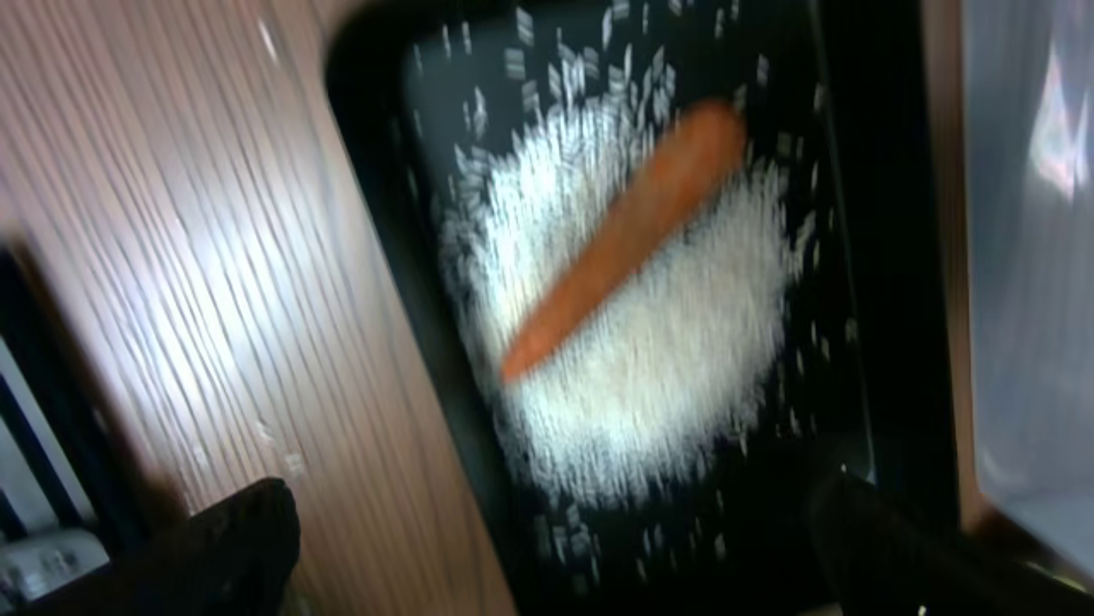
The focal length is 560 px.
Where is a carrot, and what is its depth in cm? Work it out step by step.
Pixel: (696, 156)
Edges: (503, 373), (735, 113)
Span in the image = sqrt((735 - 503)^2 + (373 - 113)^2) = 348 px
True span: about 12.7 cm
Depth = focal length * true span / span in the image = 560 * 12.7 / 348 = 20.4 cm
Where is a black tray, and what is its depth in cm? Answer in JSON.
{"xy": [394, 105], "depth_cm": 20.1}
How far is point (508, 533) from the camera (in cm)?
24.7
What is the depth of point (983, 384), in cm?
26.1
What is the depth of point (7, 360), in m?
0.20
